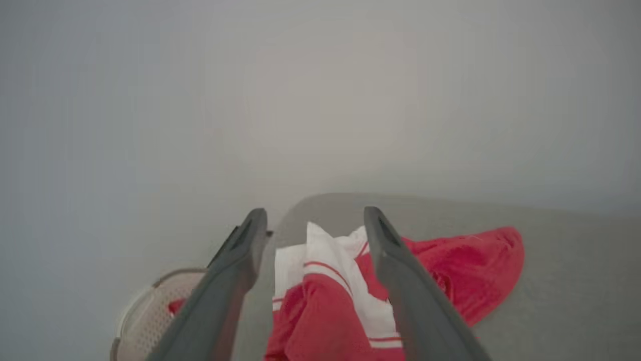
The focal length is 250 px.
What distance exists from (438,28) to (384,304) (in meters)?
0.386

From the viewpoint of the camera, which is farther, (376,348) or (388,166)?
(388,166)

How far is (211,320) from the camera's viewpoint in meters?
0.062

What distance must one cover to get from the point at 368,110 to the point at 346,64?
93mm

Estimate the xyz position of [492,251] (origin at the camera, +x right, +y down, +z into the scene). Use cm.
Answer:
(21.9, 9.8, 30.5)

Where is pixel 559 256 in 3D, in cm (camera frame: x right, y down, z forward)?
(31.4, 10.7, 30.8)

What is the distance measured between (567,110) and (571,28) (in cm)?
11.5

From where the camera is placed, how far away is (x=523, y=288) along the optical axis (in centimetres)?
28.1

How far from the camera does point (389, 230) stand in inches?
3.47

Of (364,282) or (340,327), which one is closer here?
(340,327)

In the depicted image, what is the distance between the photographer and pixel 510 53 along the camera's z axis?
0.345m

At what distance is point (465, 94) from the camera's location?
1.304 ft

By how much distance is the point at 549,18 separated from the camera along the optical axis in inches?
12.27

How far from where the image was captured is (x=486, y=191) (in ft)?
1.566

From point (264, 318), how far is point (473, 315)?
0.241m

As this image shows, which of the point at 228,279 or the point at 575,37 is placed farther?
the point at 575,37

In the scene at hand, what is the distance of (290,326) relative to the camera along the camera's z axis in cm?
22.4

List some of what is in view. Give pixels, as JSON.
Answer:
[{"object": "pale basket", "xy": [145, 306]}]
